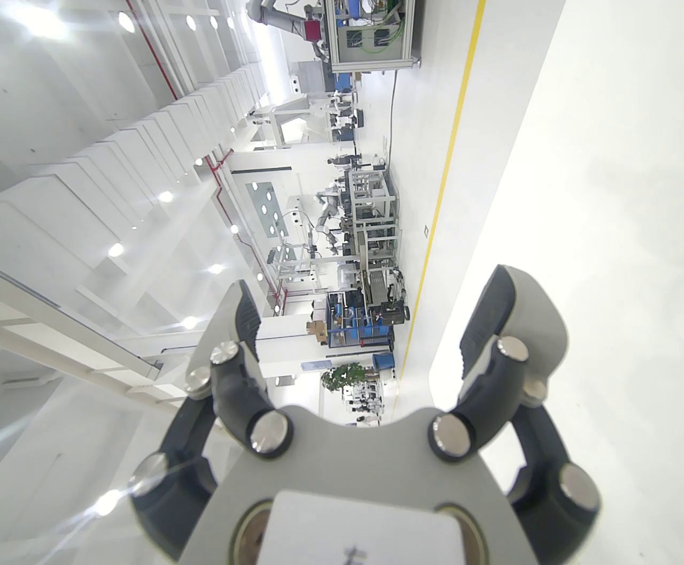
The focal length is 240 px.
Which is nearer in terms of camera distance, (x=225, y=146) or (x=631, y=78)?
(x=631, y=78)

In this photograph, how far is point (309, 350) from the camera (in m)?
5.68

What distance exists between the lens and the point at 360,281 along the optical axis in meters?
4.83

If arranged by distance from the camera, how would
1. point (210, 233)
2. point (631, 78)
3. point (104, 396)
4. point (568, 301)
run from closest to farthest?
1. point (631, 78)
2. point (568, 301)
3. point (104, 396)
4. point (210, 233)

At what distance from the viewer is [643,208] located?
179 millimetres

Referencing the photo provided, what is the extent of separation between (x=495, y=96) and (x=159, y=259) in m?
5.12

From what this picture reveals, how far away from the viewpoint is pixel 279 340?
5828 mm

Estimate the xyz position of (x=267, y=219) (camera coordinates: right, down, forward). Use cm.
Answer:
(-274.8, -129.8, 684.6)

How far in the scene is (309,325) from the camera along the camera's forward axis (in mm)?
5490

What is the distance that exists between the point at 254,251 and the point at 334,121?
4070mm

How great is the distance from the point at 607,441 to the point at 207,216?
6.49 metres

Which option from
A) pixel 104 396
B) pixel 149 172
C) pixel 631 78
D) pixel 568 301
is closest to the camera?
pixel 631 78

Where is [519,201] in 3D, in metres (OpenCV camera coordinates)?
(0.207, -0.082, 0.313)

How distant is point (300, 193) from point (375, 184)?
120.48 inches

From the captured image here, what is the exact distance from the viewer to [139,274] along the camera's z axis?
3.86 m

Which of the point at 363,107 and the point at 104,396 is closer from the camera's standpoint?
the point at 104,396

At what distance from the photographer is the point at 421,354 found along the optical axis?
3.46 m

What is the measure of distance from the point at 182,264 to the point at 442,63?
5458 millimetres

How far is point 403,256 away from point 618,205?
3.98 meters

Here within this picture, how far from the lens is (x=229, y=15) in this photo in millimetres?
4875

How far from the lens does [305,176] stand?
629.2 cm

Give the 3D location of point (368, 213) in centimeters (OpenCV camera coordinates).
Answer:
(9.9, -87.2, 409.7)
